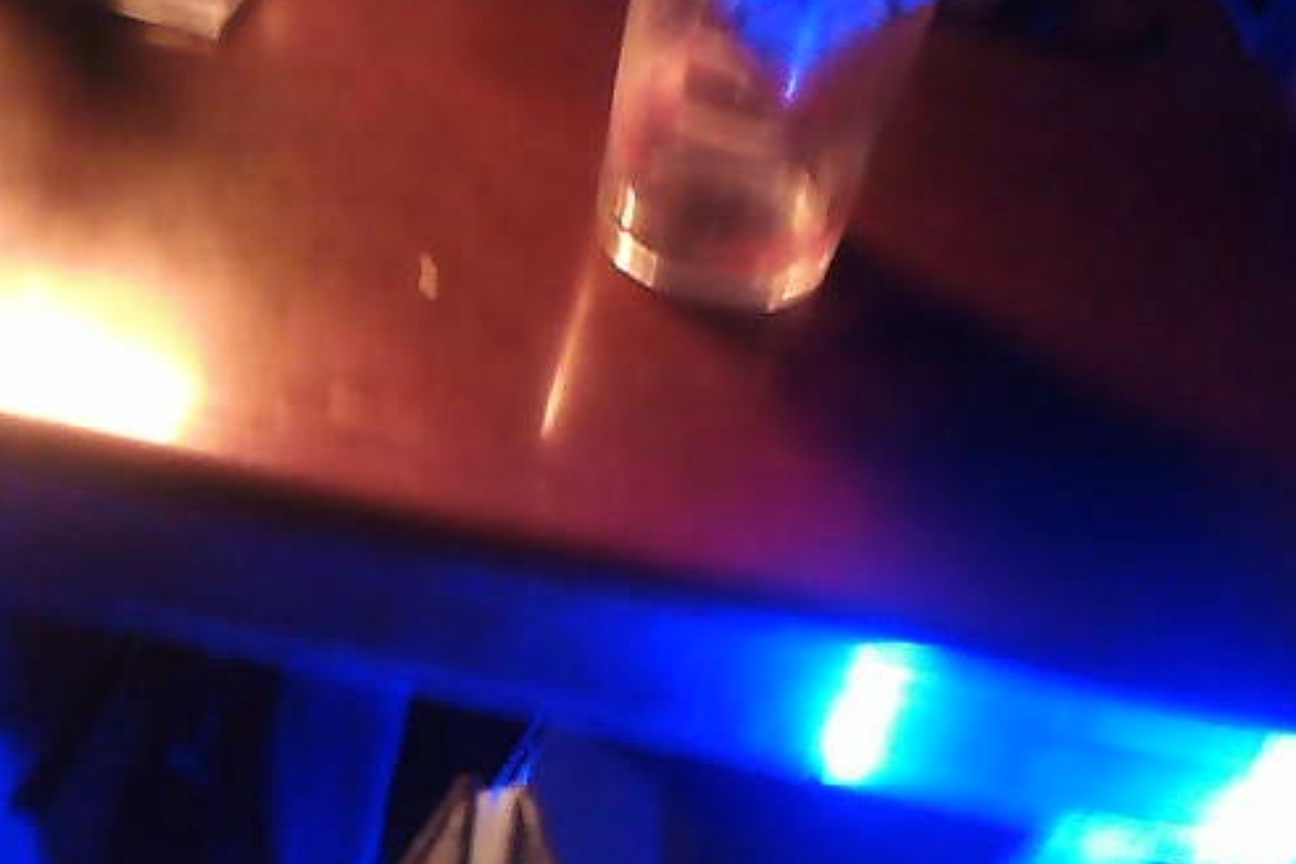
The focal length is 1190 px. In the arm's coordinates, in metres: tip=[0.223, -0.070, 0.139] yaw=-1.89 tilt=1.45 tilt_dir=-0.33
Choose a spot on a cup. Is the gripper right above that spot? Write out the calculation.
Cup: pixel (744, 151)
Spot straight below the gripper: below the image
Offset right in the image ≈ 0.051 m
Offset up in the image ≈ 0.226 m
Image right, in the arm's axes = (cos(yaw), sin(yaw)) = (cos(-1.89), sin(-1.89)) = (-0.314, -0.949)
Image up, in the arm's axes = (-sin(yaw), cos(yaw)) = (0.949, -0.314)
Move = offset right * image right + offset up * image up = 0.051 * (-0.314, -0.949) + 0.226 * (0.949, -0.314) = (0.198, -0.119) m
Target = tip + move = (0.223, -0.070) + (0.198, -0.119) = (0.421, -0.189) m
Length of the move = sqrt(0.198^2 + (-0.119)^2) = 0.231 m
Lined up (within 0.02 m)? 0.231 >= 0.02, so no
